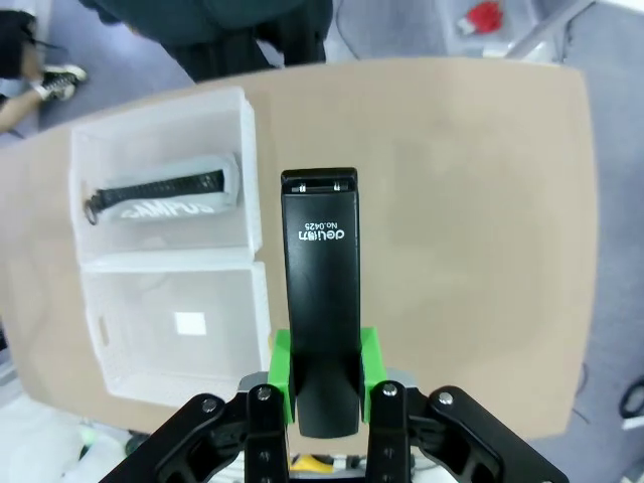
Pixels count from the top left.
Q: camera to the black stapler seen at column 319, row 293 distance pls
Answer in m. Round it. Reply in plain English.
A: From where the picture was taken, the black stapler seen at column 319, row 293 is about 0.12 m away.
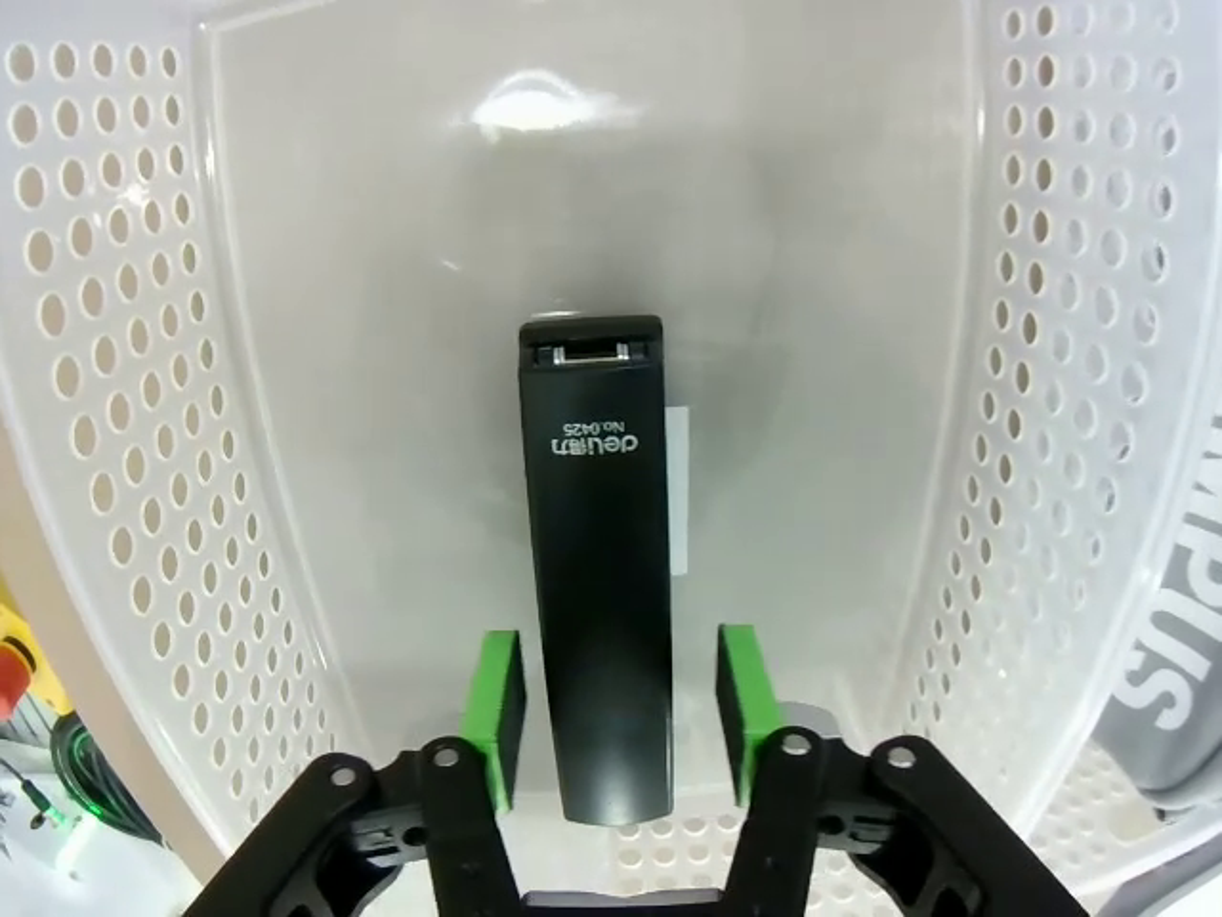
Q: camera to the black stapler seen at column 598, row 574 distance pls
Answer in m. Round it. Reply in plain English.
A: From where the picture was taken, the black stapler seen at column 598, row 574 is about 0.13 m away.
